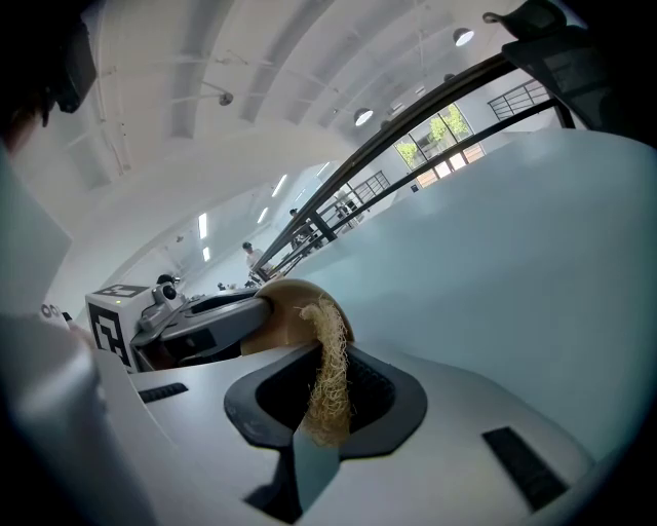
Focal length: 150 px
### What's the range from the camera to the smooth tan bowl seen at x=278, y=311?
approx. 13.5 centimeters

### Looking at this photo, would you say the straw-coloured fibre scrubber seen at x=334, y=360 is nearer to the camera than the surface at x=244, y=310? Answer yes or no.
yes

### What is the range offset of the surface at x=393, y=315 behind the surface at x=402, y=337?
approx. 2.9 centimeters

### How much farther than the surface at x=394, y=334 is the surface at x=324, y=176 from the camera?
approx. 528.0 centimeters

### is the surface at x=243, y=156 more distant from the lens than the surface at x=285, y=208
Answer yes or no.
no

